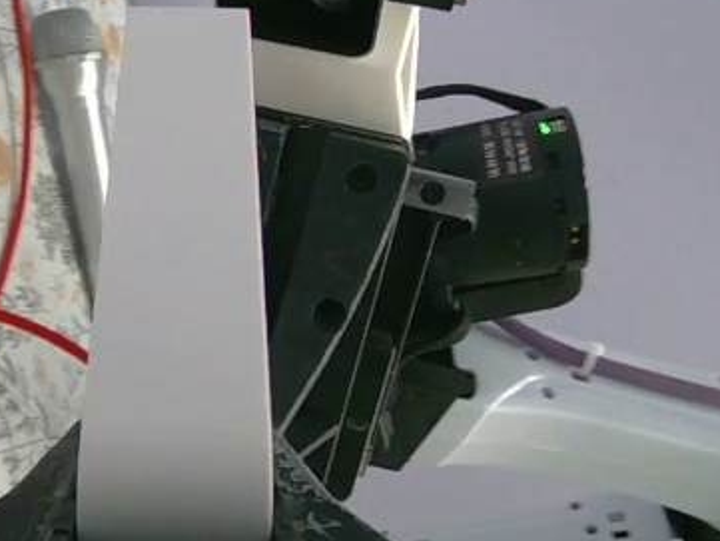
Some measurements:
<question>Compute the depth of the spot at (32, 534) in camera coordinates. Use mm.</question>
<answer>86</answer>
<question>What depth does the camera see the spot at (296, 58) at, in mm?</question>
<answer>226</answer>
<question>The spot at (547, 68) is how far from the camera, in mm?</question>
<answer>814</answer>
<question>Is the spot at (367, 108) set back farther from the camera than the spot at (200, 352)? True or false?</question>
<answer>True</answer>
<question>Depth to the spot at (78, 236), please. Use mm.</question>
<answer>584</answer>
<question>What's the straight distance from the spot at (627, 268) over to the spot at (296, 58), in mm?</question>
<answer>647</answer>
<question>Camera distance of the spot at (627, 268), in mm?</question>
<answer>822</answer>
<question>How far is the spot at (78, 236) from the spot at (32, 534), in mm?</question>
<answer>526</answer>
